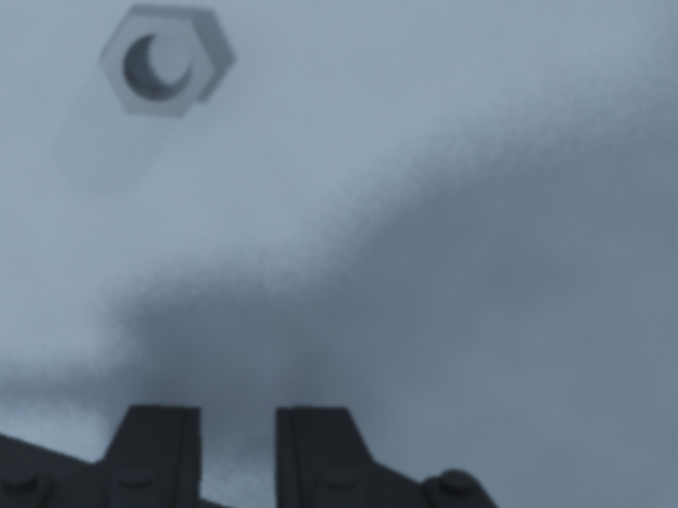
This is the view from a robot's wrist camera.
[INFO] lens-to-spot at (401, 408) distance: 15 centimetres
[INFO] lens-to-nut @ (152, 95) distance: 12 centimetres
[INFO] lens-to-spot at (366, 426) distance: 15 centimetres
